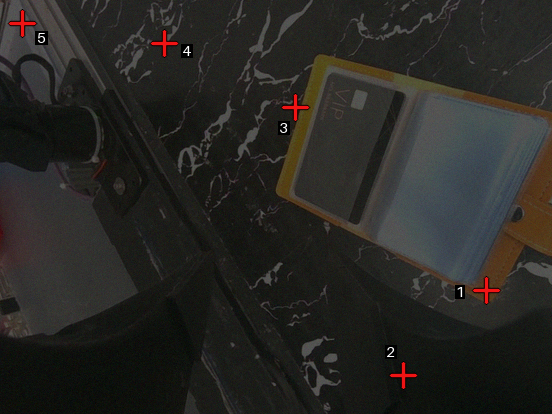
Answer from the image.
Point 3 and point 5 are 0.501 metres apart.
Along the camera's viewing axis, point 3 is 0.274 metres out.
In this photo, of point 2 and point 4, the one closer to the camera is point 2.
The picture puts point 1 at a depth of 0.206 metres.
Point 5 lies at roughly 0.535 metres from the camera.
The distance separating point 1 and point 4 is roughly 0.333 metres.
